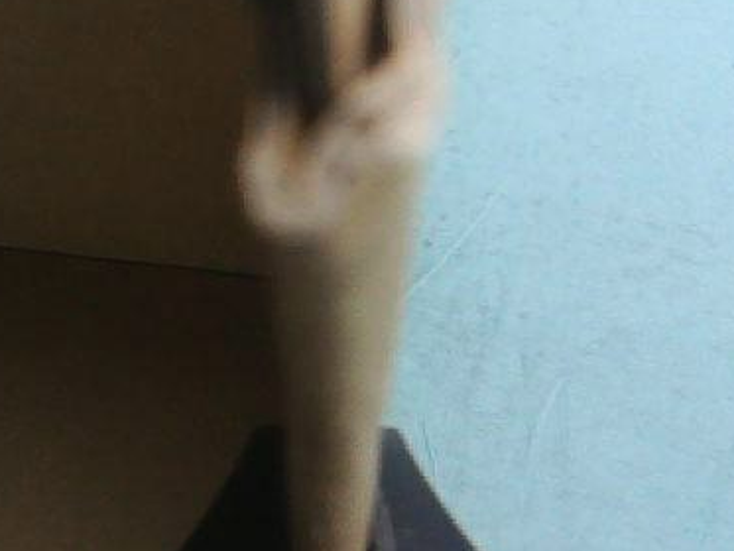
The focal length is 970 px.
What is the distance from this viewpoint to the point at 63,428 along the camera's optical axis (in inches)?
8.43

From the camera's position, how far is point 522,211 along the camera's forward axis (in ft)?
0.873

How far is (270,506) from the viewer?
0.097 metres

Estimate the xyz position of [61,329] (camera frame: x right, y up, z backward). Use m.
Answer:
(-0.072, -0.013, -0.228)

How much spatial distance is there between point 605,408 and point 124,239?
4.80 inches

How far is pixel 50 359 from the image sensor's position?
0.223 meters

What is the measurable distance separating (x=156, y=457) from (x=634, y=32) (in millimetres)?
197

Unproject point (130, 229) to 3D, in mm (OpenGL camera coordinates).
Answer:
(-56, 11, -228)

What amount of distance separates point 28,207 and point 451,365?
4.24 inches

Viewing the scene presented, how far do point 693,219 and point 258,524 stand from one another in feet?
0.672

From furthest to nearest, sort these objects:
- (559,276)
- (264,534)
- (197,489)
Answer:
1. (559,276)
2. (197,489)
3. (264,534)

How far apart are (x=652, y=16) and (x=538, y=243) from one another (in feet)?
0.323

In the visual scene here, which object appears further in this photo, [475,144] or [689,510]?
[475,144]

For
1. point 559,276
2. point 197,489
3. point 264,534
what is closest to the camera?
point 264,534

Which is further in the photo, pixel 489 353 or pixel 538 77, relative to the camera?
pixel 538 77

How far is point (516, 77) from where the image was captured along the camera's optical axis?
0.292 m

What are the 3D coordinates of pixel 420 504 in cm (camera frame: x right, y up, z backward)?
(0.5, -2.3, -9.9)

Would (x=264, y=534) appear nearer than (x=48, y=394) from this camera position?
Yes

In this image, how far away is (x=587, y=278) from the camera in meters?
0.256

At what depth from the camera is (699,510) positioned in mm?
226

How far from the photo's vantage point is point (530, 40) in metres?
0.301

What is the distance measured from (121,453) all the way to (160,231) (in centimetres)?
5.2

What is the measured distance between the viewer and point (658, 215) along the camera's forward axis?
0.882 ft
